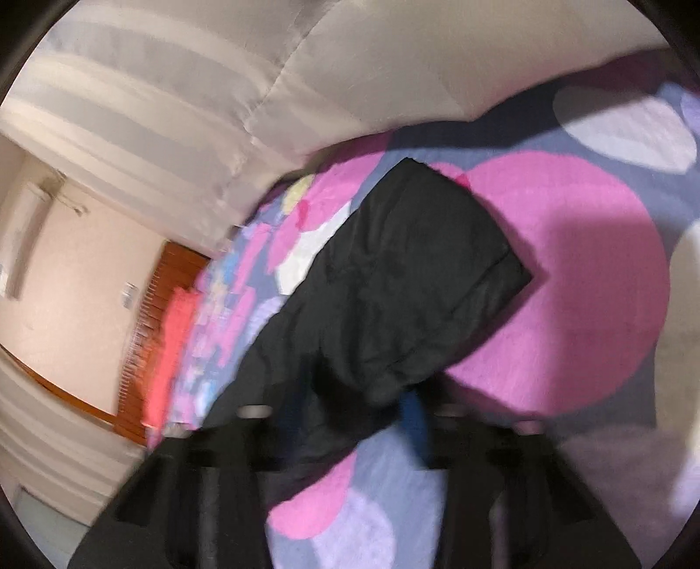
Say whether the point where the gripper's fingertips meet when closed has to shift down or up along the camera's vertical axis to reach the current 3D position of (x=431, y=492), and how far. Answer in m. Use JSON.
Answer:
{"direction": "down", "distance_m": 0.048}

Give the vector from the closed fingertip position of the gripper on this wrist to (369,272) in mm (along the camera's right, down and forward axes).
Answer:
(7, -47, 7)

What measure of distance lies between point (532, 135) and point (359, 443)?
0.203 meters

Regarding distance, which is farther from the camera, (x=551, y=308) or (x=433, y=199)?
(x=433, y=199)

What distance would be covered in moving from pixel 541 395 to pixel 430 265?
0.070 meters

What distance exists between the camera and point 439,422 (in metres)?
0.073

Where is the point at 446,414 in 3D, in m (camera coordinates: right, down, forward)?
(0.030, 0.039, 0.076)

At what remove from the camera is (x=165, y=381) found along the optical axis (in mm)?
1081

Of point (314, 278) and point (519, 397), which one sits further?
point (314, 278)

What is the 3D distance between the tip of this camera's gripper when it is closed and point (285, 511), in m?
0.134

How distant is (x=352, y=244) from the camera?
0.155 meters

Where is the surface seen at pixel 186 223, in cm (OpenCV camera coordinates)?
(-51.2, -21.5, 68.8)

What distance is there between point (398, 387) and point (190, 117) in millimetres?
415

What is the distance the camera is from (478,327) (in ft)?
0.290

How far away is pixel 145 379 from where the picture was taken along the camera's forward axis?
1.106 m

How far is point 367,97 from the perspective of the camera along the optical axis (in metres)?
0.123

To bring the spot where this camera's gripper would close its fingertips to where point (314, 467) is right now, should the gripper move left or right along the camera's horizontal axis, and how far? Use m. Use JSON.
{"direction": "left", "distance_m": 0.024}

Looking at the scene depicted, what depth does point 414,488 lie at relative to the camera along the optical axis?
0.094 m

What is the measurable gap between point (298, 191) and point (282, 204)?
0.049m

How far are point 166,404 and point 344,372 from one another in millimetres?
1449

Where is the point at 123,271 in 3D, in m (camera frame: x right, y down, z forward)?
(-1.561, -0.148, 1.324)

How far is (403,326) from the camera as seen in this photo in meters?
0.107

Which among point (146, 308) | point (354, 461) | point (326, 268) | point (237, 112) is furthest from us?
point (146, 308)

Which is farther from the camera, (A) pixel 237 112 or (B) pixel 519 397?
(A) pixel 237 112

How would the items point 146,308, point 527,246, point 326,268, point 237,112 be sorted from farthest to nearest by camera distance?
point 146,308 → point 237,112 → point 326,268 → point 527,246

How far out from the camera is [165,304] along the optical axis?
1.457m

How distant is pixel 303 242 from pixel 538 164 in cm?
23.9
